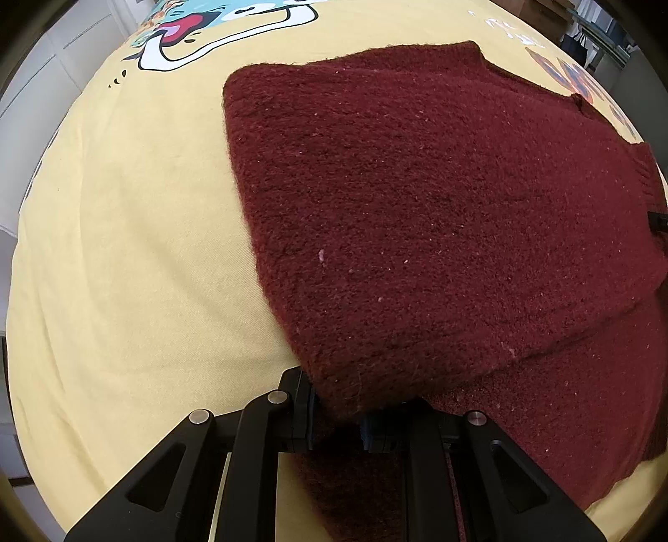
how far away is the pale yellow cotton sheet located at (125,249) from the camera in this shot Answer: The pale yellow cotton sheet located at (125,249) sits about 11.1 cm away.
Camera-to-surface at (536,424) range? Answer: Somewhere near 8.8 cm.
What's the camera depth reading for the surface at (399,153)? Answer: 10.5 cm from the camera.
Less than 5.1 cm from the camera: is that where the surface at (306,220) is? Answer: no
